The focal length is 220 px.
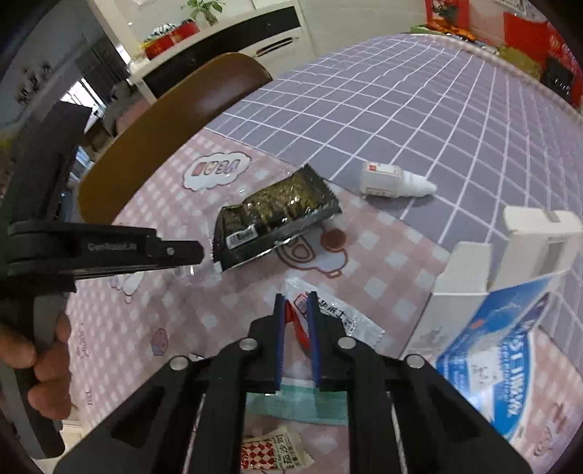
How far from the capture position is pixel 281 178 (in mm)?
197

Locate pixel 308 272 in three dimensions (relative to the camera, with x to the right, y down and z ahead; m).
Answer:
(0.010, 0.019, 0.151)

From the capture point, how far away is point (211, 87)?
316mm

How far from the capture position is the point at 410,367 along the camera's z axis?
62mm

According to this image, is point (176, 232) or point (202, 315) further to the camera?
point (176, 232)

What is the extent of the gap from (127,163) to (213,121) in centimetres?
16.6

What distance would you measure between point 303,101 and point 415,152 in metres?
0.167

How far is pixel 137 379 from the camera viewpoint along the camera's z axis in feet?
0.471

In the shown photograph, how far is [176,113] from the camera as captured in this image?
0.998ft

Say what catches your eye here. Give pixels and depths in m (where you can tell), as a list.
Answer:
- small white dropper bottle [394,180]: 0.142 m
- flat teal wrapper [291,401]: 0.111 m
- lilac grid-patterned cloth [418,120]: 0.190 m
- opened blue-and-white carton [491,350]
- red-checked sachet [269,452]

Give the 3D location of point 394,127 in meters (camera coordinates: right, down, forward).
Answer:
(0.103, -0.121, 0.193)

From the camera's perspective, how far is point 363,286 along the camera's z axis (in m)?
0.136

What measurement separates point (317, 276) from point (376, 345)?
0.060m

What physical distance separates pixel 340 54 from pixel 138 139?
0.412m

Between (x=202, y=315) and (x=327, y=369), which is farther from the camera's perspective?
(x=202, y=315)

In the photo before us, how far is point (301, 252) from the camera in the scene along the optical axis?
0.522 ft

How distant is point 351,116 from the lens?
0.216 metres

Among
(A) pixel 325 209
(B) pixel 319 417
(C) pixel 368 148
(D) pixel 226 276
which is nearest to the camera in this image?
(B) pixel 319 417
